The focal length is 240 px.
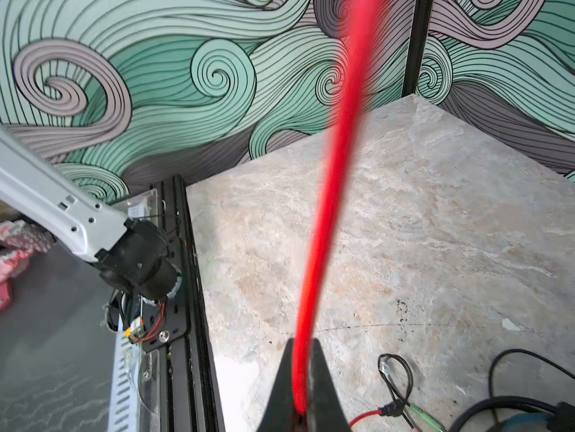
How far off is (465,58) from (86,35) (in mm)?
801

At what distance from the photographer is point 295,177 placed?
22.92 inches

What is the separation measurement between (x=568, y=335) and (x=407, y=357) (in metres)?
0.21

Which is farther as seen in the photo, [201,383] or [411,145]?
[411,145]

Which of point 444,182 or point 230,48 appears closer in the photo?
point 444,182

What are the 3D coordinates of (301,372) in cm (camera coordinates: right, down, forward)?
(0.4, 4.4, 7.4)

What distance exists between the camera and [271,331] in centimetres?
38.0

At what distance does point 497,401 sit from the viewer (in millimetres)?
263

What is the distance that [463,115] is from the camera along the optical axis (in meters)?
0.61

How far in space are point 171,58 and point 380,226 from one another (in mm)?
529

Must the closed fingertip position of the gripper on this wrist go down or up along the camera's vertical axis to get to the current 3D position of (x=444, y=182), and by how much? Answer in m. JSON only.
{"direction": "up", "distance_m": 0.114}

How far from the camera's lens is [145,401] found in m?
0.35

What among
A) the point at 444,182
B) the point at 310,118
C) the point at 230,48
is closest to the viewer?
the point at 444,182

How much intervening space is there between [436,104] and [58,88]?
89.7cm

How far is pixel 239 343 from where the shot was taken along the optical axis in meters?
0.38

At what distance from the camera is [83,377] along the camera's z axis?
0.39 m

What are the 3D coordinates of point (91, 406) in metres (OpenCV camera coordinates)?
(-0.277, 0.251, 0.366)

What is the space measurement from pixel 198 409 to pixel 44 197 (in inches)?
11.97

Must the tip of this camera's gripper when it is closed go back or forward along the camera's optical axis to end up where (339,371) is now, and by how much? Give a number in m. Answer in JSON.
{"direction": "forward", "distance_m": 0.234}

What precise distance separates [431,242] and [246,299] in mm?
335

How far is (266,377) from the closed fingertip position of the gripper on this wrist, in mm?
299

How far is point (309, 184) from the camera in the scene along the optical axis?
56.0 centimetres

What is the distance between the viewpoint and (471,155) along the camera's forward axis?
518 mm

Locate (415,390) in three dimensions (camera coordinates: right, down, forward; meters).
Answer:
(0.162, 0.206, 0.299)

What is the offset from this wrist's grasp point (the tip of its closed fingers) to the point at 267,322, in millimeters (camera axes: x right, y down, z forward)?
(-34, 109, 294)

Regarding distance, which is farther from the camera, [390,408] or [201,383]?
[201,383]

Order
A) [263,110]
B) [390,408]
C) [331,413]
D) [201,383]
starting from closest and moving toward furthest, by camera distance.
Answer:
[331,413]
[390,408]
[201,383]
[263,110]
